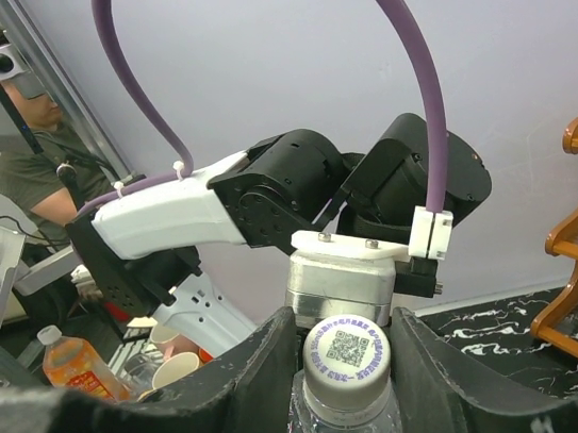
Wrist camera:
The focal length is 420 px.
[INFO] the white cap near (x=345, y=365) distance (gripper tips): 0.8 inches
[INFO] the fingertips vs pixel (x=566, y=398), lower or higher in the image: higher
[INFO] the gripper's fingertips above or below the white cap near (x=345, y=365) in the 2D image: above
